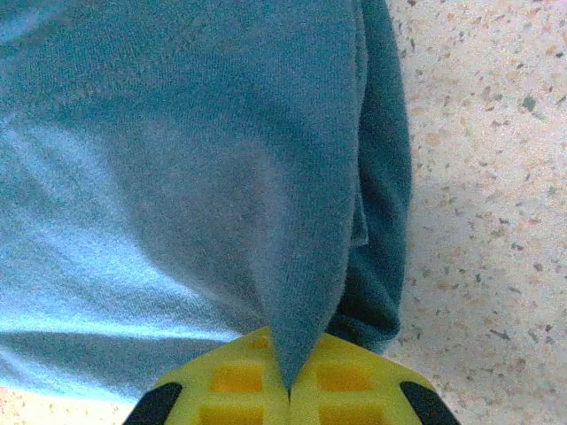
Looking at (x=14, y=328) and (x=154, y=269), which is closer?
(x=154, y=269)

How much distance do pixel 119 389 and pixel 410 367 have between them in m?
0.11

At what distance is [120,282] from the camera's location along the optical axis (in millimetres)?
138

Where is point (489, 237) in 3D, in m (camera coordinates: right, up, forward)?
(0.062, -0.007, 0.104)

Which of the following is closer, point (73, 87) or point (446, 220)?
point (446, 220)

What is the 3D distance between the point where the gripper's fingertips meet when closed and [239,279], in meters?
0.04

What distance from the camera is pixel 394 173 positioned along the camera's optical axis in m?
0.11

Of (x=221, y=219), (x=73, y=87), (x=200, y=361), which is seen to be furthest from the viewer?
(x=73, y=87)

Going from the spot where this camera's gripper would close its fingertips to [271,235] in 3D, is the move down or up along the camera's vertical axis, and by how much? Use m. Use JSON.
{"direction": "up", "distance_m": 0.029}

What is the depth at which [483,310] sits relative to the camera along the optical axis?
0.10 meters

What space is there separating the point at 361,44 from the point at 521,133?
0.06 metres

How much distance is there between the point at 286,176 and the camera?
10.8 cm

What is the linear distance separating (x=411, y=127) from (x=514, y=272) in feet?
0.17

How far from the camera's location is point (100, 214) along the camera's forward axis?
14.2cm

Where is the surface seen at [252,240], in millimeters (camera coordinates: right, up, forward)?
(-11, -8, 118)

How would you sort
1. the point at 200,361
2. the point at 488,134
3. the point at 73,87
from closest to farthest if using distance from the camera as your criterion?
the point at 200,361, the point at 488,134, the point at 73,87

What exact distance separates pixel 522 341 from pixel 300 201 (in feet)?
0.25

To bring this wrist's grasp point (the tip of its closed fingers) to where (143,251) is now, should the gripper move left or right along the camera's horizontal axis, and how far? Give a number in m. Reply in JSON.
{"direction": "left", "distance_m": 0.056}

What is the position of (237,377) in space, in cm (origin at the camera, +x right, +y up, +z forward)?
(-1.0, -3.4, 7.2)

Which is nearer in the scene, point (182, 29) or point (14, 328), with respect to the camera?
point (182, 29)

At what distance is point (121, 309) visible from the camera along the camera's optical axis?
0.14m

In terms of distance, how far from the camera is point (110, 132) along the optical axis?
0.455 feet

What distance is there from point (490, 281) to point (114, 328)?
0.14 m

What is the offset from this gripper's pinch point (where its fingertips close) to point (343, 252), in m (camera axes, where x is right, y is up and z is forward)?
(0.015, 0.025, 0.002)

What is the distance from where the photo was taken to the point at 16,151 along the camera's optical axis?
0.506 ft

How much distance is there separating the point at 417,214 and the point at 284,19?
0.08m

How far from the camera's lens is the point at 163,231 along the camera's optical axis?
13.3 centimetres
